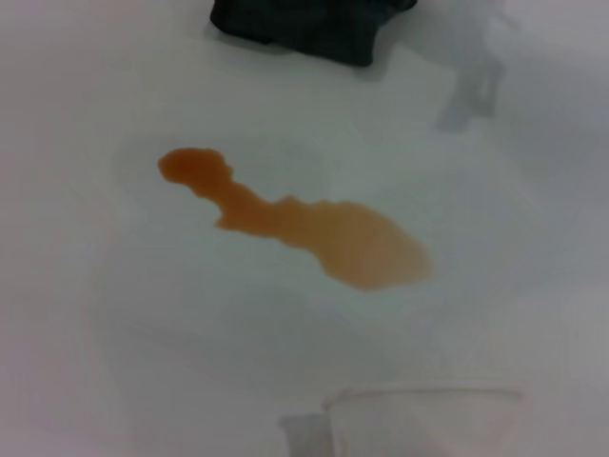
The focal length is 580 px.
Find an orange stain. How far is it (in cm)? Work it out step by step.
Pixel: (360, 248)
Endpoints: (162, 159), (427, 276)
Apparent span = sqrt((427 - 162)^2 + (276 - 159)^2) = 290 px
Real span: about 14.7 cm
Distance from the camera = focal length * real span / apparent span = 580 * 14.7 / 290 = 29.4 cm
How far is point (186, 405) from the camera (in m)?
0.23
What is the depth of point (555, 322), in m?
0.28
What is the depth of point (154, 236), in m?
0.27
